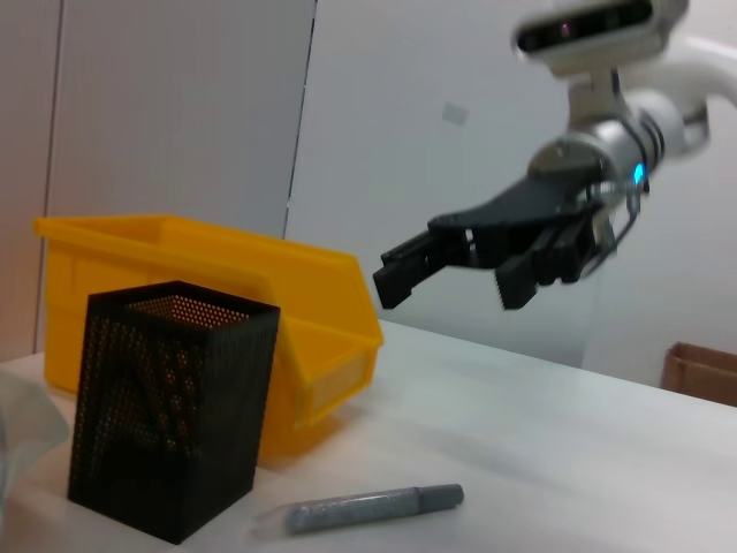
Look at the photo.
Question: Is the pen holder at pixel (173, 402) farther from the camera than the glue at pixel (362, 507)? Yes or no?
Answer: no

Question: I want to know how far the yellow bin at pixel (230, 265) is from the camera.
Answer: 16.9 inches

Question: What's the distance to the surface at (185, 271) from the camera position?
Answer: 17.5 inches

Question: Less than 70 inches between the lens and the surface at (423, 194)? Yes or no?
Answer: yes

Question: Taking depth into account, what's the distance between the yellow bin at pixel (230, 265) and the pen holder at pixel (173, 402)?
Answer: 4.5 inches

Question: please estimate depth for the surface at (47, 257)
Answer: 19.3 inches

